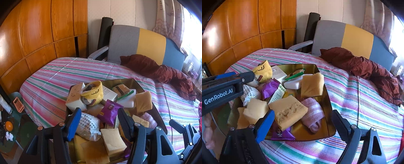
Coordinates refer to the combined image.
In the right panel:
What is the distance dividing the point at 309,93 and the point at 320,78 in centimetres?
4.8

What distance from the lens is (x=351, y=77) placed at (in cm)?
34.7

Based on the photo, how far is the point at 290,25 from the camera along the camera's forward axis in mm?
982

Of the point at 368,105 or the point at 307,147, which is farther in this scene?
the point at 368,105

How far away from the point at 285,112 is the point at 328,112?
0.346 ft

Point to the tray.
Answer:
(328, 101)

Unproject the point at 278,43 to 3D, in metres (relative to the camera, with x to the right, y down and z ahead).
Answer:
(-0.372, -0.687, 1.015)

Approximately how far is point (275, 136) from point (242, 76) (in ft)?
0.45

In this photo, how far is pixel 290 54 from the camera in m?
0.51

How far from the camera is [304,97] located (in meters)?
0.21

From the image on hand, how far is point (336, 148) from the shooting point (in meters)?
0.14

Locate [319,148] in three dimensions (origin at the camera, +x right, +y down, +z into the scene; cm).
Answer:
(4.1, 14.8, 14.6)

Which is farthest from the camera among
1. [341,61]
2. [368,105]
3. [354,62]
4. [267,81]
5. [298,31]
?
[298,31]

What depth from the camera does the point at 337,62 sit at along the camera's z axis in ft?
1.19

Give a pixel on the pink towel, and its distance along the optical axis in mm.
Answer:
(313, 112), 167 mm

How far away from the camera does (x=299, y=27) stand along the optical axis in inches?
43.55

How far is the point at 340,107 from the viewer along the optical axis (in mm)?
230

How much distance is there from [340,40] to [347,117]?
88.8 centimetres

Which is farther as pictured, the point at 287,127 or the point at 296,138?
the point at 296,138
